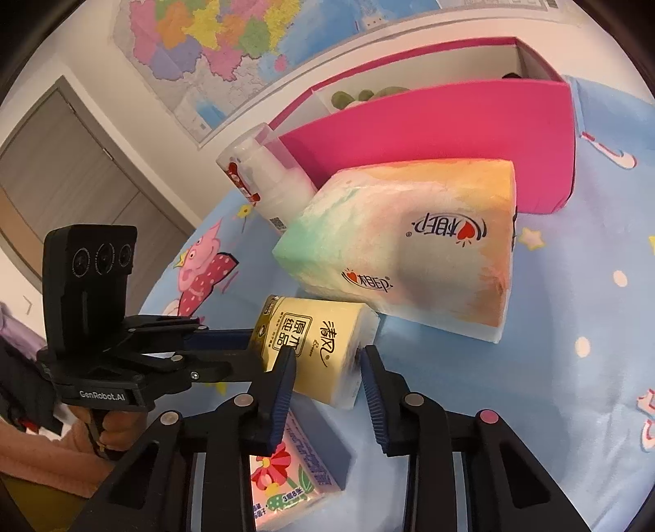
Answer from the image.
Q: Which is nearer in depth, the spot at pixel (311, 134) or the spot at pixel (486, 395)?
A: The spot at pixel (486, 395).
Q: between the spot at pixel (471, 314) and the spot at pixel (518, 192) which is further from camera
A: The spot at pixel (518, 192).
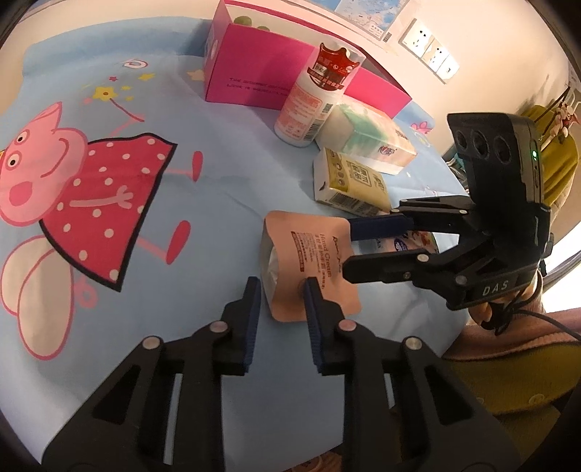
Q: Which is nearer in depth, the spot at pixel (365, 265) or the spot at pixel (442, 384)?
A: The spot at pixel (442, 384).
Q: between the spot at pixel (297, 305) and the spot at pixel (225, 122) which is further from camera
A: The spot at pixel (225, 122).
